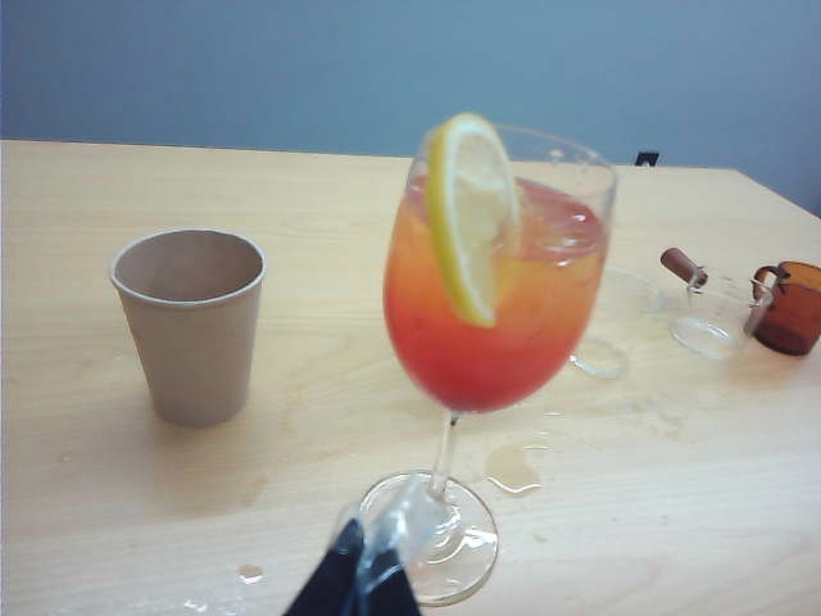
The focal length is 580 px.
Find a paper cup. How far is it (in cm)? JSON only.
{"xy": [193, 321], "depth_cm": 28.1}
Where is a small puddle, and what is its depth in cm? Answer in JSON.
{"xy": [513, 465], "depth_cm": 34.4}
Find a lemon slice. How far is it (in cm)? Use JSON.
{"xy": [468, 218], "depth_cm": 16.2}
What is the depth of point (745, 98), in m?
2.11
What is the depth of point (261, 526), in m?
0.29
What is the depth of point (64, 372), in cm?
35.4
